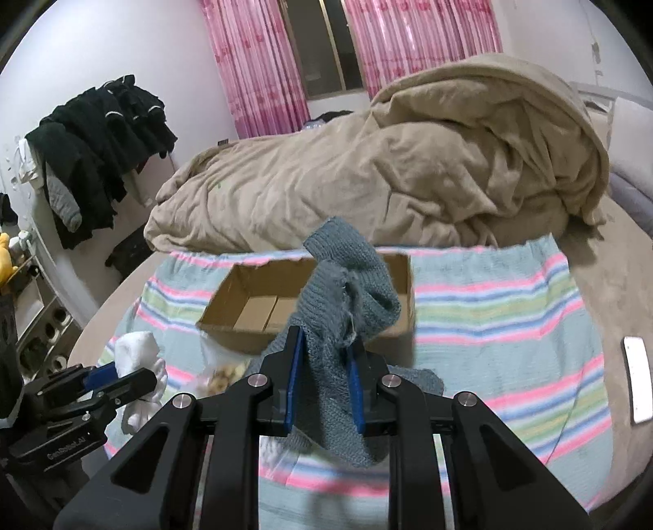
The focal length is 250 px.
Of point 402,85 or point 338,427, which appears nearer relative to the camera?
point 338,427

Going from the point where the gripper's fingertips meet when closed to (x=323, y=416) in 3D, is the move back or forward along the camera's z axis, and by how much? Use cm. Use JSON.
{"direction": "back", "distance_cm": 2.9}

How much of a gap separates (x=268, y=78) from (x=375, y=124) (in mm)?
2436

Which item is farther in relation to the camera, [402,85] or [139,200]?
[139,200]

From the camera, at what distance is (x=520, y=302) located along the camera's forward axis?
26.8 centimetres

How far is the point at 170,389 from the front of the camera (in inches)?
10.42

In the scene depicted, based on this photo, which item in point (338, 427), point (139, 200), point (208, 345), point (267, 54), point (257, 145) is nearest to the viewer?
point (338, 427)

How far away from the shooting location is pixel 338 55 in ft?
6.476

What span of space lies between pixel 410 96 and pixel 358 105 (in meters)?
2.383

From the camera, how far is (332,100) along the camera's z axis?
2288 mm

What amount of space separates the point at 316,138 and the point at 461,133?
38.1cm

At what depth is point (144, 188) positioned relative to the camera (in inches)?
52.79

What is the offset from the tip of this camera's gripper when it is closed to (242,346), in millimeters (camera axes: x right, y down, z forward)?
(-97, 57, 149)

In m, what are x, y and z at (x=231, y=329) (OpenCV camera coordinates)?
(-0.100, 0.068, 0.259)

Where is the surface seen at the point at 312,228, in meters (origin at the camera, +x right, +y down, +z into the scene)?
(-0.020, -0.072, 0.458)

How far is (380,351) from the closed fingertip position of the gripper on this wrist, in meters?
0.121

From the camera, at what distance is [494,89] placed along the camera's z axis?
235 mm

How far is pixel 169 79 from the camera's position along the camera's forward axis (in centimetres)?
154.9

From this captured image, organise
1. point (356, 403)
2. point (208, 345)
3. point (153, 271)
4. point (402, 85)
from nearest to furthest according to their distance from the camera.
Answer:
point (356, 403) → point (208, 345) → point (402, 85) → point (153, 271)

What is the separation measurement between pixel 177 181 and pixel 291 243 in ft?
1.668

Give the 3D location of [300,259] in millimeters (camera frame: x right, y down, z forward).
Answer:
(-30, -11, 339)

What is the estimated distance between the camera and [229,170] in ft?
2.116

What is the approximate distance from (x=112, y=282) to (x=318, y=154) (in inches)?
69.32

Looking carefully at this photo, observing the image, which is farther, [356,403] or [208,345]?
[208,345]

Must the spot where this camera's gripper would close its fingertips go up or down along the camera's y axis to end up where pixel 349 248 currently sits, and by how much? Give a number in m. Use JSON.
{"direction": "up", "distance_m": 0.045}

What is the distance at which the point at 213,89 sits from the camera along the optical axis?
212.6 centimetres

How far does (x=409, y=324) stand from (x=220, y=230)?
1.599 ft
